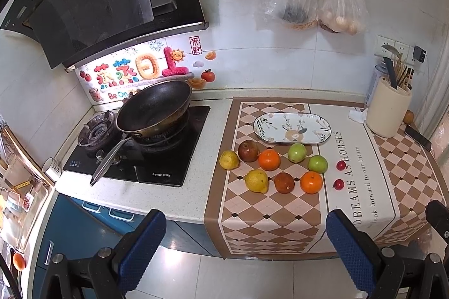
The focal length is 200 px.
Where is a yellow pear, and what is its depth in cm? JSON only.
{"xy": [228, 159], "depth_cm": 55.8}
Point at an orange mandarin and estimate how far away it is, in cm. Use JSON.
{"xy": [269, 159], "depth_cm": 55.5}
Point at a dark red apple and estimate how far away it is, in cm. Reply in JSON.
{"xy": [248, 150], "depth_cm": 57.3}
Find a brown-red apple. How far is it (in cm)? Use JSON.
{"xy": [284, 182], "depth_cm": 49.7}
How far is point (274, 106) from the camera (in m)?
0.785
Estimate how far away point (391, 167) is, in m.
0.540
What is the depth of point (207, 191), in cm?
54.7
